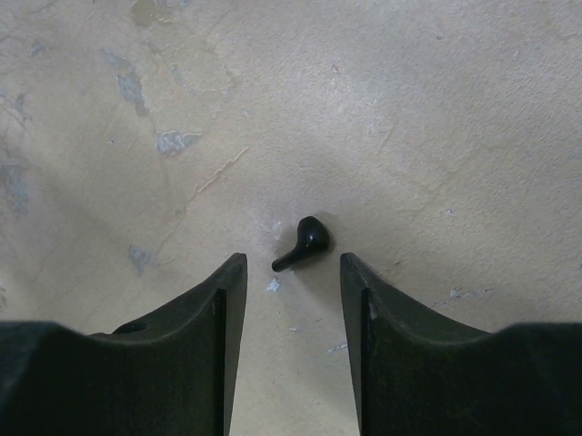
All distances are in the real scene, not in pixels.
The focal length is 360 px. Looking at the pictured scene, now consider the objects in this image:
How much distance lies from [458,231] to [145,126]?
0.157 metres

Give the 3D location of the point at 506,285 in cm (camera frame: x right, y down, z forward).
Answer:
(7.7, 2.3, 13.0)

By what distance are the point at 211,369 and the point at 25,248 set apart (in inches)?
9.15

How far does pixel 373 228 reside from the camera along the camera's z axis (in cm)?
14.6

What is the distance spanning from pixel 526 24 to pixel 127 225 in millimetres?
202

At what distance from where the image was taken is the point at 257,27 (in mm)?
150

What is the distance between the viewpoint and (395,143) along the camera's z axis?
137mm

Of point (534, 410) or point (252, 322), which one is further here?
point (252, 322)

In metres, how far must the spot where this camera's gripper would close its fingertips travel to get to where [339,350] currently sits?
0.049

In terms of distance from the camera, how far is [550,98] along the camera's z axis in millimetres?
115

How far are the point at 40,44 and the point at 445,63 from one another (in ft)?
0.717

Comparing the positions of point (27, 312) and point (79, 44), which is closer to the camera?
point (79, 44)

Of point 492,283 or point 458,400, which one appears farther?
point 492,283

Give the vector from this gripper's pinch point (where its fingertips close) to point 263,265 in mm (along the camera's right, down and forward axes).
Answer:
(-15, 5, 20)

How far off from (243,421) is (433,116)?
17.9 cm

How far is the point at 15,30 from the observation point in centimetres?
20.7

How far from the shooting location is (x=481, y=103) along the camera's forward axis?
123 millimetres

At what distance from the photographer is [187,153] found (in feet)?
0.574

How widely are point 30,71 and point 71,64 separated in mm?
36

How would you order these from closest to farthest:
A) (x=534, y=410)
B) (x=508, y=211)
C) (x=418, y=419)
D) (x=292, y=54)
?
(x=534, y=410) < (x=418, y=419) < (x=508, y=211) < (x=292, y=54)

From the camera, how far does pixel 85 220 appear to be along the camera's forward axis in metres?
0.213

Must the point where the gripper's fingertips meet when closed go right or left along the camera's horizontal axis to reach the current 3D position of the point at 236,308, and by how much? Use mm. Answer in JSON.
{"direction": "left", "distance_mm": 18}

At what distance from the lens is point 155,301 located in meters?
0.202

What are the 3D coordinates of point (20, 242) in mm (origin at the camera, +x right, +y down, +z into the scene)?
(-192, 13, 244)

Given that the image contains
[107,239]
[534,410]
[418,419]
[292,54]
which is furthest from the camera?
[107,239]

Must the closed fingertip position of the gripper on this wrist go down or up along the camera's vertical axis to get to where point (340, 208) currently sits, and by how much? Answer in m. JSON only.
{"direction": "up", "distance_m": 0.022}

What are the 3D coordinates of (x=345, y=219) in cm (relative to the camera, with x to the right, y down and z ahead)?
(2.0, -0.1, 15.0)
